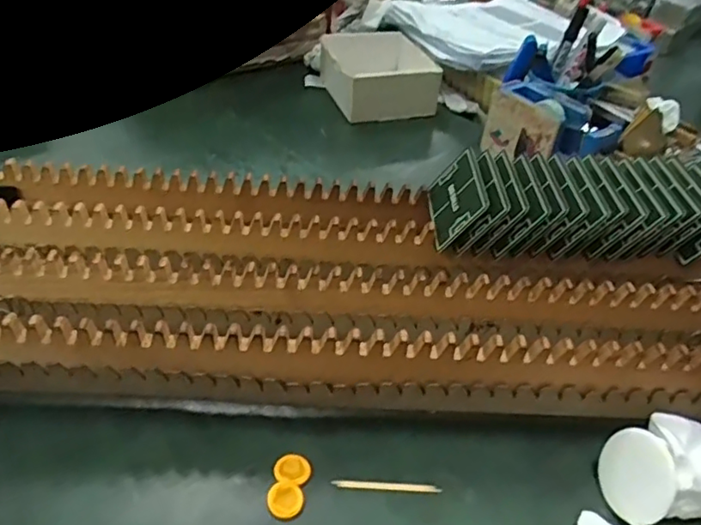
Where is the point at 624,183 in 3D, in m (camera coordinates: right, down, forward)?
(0.204, -0.059, 0.439)

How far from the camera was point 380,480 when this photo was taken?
14.15 inches

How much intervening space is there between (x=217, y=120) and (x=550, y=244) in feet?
1.39

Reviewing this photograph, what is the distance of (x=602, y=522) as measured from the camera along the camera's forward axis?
345 mm

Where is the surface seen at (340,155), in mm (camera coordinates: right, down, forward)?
(-11, -119, 660)

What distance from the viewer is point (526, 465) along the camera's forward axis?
0.37 m

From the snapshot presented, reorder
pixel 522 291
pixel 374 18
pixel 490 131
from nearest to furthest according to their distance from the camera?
1. pixel 522 291
2. pixel 490 131
3. pixel 374 18

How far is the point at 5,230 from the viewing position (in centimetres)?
42.2

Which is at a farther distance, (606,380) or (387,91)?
(387,91)

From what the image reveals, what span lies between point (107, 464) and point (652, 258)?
0.40 m

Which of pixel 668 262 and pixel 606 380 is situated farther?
pixel 668 262

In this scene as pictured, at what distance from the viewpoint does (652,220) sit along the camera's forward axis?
417 mm

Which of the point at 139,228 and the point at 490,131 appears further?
the point at 490,131

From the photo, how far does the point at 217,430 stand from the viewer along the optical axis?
376 mm

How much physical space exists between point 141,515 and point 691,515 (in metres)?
0.32

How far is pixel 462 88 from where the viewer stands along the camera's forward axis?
80.5cm

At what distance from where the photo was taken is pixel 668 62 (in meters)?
1.04

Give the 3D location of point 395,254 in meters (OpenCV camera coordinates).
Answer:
(0.033, -0.006, 0.438)

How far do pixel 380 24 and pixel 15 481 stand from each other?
744 mm

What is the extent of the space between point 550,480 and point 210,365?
0.728ft

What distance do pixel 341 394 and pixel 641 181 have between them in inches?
10.81

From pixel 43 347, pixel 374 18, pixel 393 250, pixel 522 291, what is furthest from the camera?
pixel 374 18

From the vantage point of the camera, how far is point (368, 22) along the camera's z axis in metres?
0.87
